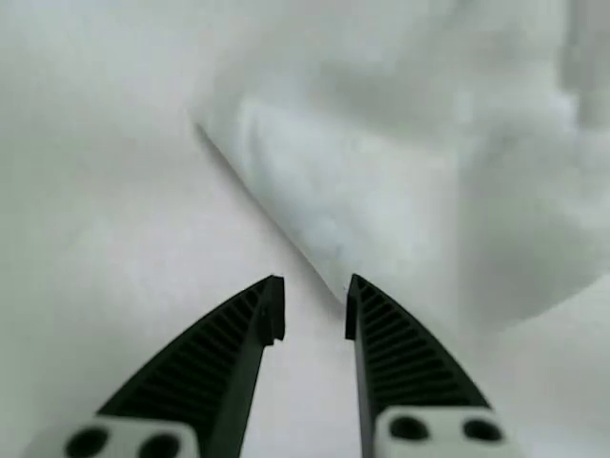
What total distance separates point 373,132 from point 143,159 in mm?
99

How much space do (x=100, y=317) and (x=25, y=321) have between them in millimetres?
39

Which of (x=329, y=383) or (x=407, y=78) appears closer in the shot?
(x=407, y=78)

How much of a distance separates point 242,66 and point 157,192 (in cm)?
6.6

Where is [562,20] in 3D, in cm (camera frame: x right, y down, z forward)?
(9.9, -8.0, 16.4)

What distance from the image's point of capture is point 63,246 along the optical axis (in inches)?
7.93

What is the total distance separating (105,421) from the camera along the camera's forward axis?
0.075m

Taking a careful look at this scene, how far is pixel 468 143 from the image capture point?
0.594ft

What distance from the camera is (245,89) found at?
174mm

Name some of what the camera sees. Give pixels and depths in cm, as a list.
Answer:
- white shirt (400, 191): 18.9 cm

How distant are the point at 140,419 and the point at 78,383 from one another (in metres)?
0.183

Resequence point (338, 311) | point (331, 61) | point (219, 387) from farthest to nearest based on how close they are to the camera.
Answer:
point (338, 311) > point (331, 61) > point (219, 387)

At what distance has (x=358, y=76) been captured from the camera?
17.2 centimetres

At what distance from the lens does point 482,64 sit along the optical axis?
0.170m

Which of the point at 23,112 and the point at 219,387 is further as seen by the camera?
the point at 23,112

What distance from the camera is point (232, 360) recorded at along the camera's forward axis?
97mm

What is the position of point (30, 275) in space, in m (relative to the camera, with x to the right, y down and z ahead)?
(-0.131, 0.022, 0.208)

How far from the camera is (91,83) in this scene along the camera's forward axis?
17.4cm
